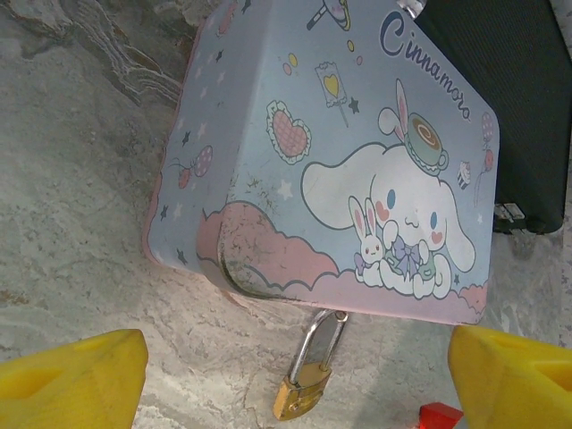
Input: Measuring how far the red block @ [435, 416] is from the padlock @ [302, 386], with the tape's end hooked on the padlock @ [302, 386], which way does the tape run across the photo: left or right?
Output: Right.
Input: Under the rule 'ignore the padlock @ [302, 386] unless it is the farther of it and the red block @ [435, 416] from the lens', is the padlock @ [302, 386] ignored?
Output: Yes.
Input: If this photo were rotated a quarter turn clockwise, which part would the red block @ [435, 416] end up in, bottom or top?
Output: Bottom.
